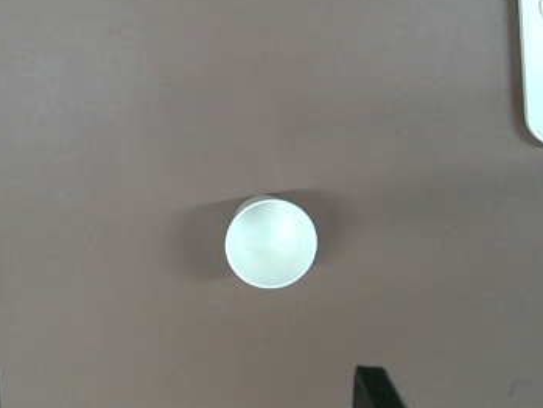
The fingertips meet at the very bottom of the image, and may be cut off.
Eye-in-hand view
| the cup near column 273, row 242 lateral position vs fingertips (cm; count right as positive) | 6 |
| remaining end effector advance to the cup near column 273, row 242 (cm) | 37 |
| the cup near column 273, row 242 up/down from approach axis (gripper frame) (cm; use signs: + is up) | -3 |
